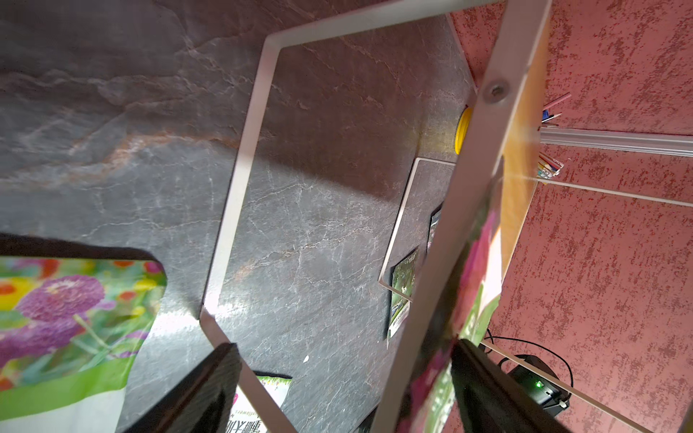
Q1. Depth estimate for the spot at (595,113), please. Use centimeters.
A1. About 54.9cm.

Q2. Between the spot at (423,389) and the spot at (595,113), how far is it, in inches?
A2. About 29.9in.

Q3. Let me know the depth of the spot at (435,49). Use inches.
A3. About 13.8in.

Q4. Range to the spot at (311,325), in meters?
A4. About 0.300m.

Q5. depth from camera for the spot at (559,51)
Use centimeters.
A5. About 40.7cm.

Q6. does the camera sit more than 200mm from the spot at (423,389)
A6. Nope.

